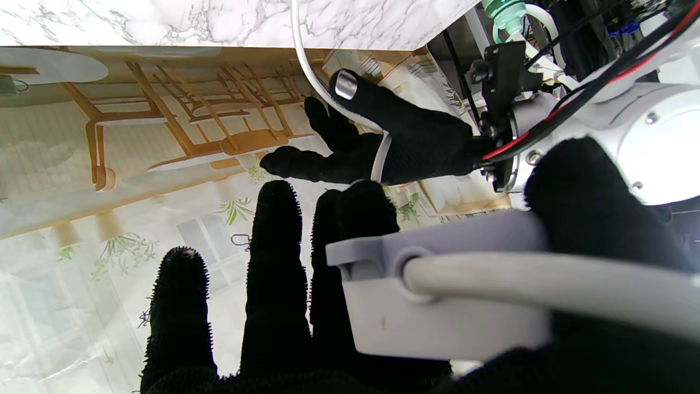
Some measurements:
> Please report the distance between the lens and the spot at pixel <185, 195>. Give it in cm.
58.9 centimetres
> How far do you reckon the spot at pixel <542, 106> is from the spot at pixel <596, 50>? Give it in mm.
767 millimetres
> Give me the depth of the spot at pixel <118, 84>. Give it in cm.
65.6 centimetres
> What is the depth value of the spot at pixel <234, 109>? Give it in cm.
76.4 centimetres
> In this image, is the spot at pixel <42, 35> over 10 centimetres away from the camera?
yes
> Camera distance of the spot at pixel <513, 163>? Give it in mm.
225 millimetres
